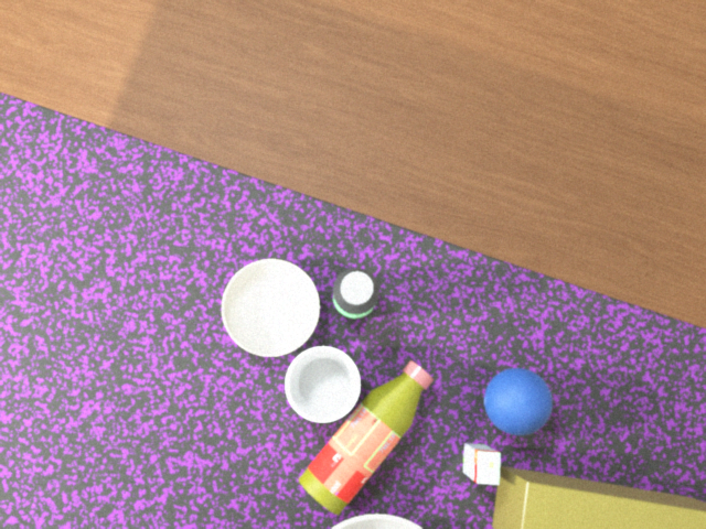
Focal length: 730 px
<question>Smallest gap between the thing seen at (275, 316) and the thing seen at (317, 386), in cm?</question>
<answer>~1.1 cm</answer>
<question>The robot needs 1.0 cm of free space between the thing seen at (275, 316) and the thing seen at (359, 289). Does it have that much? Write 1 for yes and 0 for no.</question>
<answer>1</answer>
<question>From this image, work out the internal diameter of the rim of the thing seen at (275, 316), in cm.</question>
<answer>~9.6 cm</answer>
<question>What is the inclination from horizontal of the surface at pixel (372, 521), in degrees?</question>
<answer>~53 deg</answer>
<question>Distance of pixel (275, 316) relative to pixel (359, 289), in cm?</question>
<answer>~12.4 cm</answer>
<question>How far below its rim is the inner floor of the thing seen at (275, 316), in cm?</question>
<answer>~2.5 cm</answer>
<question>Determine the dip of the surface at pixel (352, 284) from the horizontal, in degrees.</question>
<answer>~0 deg</answer>
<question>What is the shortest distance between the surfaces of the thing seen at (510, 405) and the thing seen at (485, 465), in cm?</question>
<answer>~2.0 cm</answer>
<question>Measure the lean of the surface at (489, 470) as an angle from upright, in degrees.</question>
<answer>~90 deg</answer>
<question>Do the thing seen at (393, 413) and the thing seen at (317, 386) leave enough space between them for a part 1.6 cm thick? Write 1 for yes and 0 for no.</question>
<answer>0</answer>
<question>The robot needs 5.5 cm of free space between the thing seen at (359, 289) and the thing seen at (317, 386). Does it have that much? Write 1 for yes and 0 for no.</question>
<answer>0</answer>
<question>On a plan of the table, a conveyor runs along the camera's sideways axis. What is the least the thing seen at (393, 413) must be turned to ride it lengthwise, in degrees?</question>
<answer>~50 deg</answer>
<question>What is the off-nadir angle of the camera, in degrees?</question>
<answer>~8 deg</answer>
